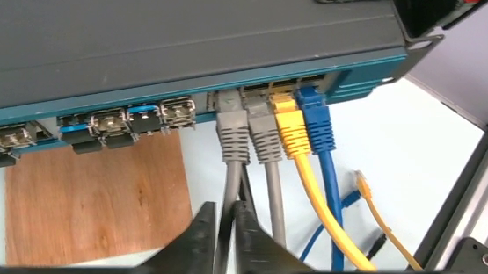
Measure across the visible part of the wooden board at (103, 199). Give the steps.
Real span ≈ 21.9 cm
Endpoints: (6, 214), (187, 188)
Apparent span = √((187 - 6)² + (214 - 188)²) = 183 px
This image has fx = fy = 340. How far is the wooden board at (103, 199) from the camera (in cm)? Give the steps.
Distance = focal length × real span / apparent span = 340 × 21.9 / 183 = 40.7 cm
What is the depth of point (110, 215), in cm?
41.8
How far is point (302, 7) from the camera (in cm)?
15.5
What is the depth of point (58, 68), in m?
0.138
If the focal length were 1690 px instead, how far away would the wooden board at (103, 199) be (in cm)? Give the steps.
Distance = focal length × real span / apparent span = 1690 × 21.9 / 183 = 202.2 cm
